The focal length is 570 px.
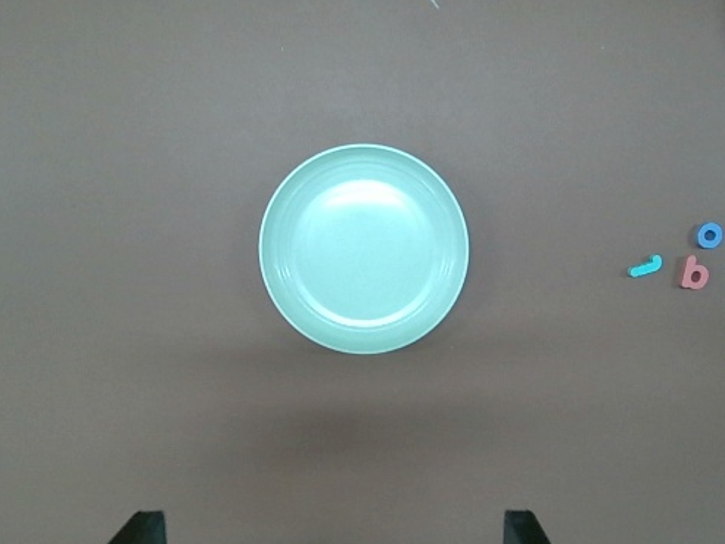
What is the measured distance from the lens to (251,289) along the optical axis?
570 mm

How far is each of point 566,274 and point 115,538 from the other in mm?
512

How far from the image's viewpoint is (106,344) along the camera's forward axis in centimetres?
57.6

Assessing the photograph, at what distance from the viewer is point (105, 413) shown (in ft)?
1.915

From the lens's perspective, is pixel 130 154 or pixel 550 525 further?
pixel 550 525

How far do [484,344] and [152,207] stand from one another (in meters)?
0.354

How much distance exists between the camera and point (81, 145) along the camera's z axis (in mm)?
556

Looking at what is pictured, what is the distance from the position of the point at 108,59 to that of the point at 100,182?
113 millimetres

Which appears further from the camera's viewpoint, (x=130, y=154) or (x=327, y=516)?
(x=327, y=516)

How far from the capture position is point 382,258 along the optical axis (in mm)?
560

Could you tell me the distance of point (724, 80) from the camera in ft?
1.793

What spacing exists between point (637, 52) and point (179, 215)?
46.4cm

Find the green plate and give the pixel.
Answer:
(364, 248)

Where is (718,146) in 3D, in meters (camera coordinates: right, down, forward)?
(0.346, -0.122, 0.553)

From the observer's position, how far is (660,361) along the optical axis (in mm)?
575

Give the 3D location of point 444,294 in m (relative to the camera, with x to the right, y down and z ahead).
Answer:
(0.079, 0.022, 0.550)

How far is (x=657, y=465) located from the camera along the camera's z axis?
586mm
